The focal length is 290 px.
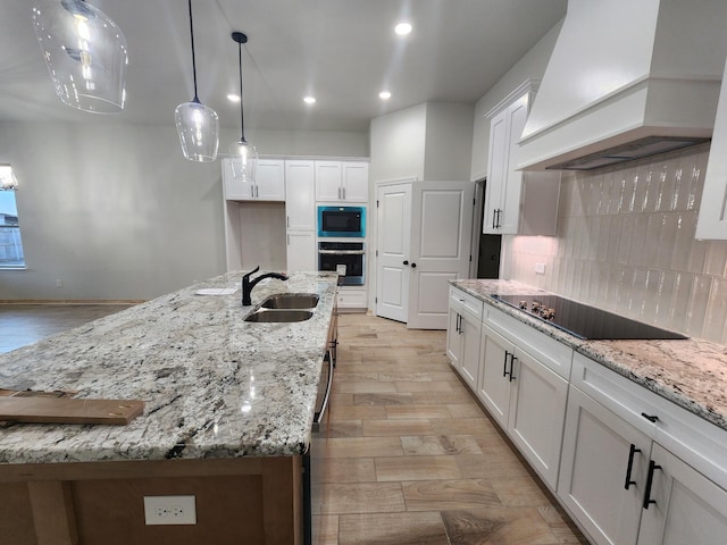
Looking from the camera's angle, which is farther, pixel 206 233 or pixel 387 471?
pixel 206 233

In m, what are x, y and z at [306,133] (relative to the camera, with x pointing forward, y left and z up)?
(4.98, 0.97, 2.36)

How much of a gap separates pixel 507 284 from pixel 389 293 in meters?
1.99

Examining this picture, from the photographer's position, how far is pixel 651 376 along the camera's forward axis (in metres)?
1.00

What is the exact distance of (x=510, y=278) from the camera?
9.72ft

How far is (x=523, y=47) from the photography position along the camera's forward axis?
271cm

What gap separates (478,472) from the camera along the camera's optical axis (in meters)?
1.72

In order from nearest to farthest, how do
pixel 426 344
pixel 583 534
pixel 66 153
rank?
pixel 583 534
pixel 426 344
pixel 66 153

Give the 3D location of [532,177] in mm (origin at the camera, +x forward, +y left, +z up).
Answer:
(2303, -1322, 743)

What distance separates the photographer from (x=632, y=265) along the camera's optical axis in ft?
5.62

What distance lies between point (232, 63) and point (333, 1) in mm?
1399

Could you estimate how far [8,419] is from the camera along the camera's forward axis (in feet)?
2.16

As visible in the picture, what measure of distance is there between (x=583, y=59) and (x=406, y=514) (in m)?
2.49

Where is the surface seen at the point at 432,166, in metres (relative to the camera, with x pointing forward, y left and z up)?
(3.99, -0.93, 1.44)

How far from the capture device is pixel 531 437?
1.66 m

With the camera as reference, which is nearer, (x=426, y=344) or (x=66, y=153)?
(x=426, y=344)

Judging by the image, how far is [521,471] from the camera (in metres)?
1.75

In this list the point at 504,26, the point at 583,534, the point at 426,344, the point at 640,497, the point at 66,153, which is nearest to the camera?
the point at 640,497

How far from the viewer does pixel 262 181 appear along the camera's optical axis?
4.50m

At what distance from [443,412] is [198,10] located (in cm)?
367

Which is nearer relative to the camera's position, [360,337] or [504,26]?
[504,26]

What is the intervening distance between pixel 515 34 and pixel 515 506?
3.48 m

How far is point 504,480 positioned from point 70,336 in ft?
7.47
